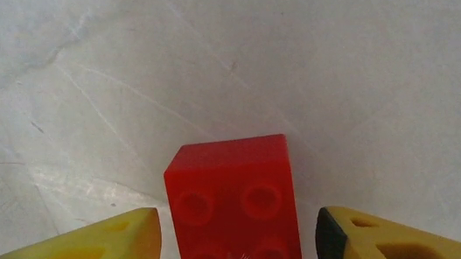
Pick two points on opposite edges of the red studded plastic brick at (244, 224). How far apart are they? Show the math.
Physical span: about 3.1 cm
Edges: (176, 233), (296, 219)
Apparent span = sqrt((296 - 176)^2 + (233 - 219)^2) = 121 px
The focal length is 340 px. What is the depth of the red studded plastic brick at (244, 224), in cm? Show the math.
Depth = focal length * physical span / apparent span = 340 * 3.1 / 121 = 8.7 cm
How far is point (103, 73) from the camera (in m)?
0.10
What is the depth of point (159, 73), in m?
0.10
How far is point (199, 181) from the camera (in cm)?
8.4
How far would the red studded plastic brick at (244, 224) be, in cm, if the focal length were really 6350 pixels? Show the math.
Depth = focal length * physical span / apparent span = 6350 * 3.1 / 121 = 162.7 cm
